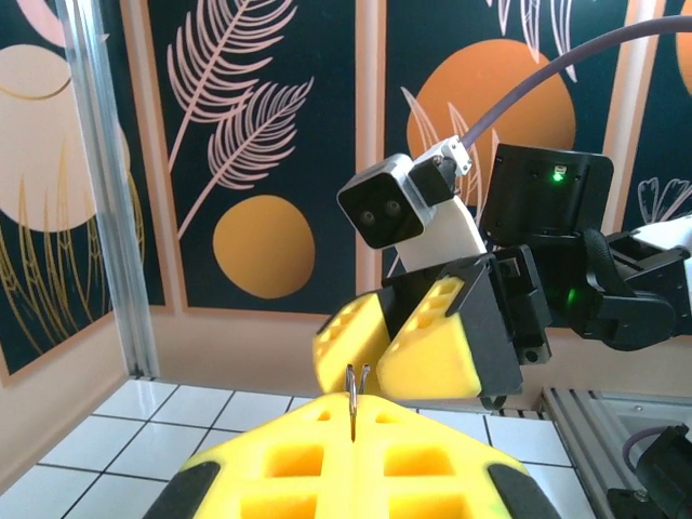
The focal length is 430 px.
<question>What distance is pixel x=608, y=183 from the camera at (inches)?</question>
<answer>about 10.4 inches</answer>
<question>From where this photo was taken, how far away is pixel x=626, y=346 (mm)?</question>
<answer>about 276 millimeters</answer>
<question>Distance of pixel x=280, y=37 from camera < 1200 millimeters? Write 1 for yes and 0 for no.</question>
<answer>1</answer>
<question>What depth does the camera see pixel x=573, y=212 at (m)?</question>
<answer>about 0.257 meters</answer>
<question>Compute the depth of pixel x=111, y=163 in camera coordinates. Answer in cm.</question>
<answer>about 68.7 centimeters</answer>
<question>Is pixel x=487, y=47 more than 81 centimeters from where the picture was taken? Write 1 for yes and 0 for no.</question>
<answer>0</answer>
